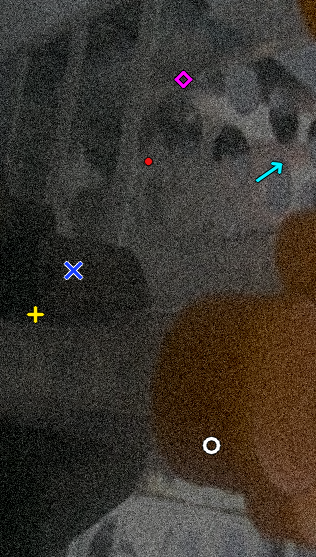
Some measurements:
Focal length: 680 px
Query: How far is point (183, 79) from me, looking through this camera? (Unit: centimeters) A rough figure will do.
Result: roughly 19 centimeters
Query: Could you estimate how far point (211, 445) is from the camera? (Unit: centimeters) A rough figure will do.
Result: roughly 6 centimeters
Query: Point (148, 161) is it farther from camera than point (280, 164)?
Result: no
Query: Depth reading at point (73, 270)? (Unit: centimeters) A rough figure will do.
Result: roughly 8 centimeters
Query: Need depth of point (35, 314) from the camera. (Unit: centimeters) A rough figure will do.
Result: roughly 8 centimeters
